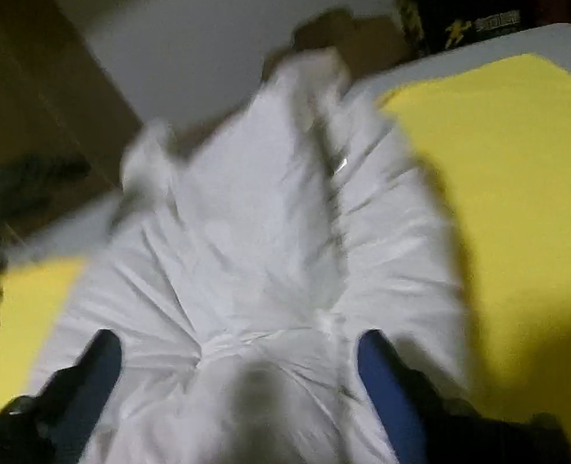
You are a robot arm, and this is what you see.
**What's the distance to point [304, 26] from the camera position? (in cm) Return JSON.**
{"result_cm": 131.4}

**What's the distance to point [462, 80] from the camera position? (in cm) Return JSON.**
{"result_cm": 39.6}

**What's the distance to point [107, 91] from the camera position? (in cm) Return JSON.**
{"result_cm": 155.5}

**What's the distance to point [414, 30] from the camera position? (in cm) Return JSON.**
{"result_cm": 120.9}

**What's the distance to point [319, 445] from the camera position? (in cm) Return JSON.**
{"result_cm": 14.8}

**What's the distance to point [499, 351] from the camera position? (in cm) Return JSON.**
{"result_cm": 17.4}

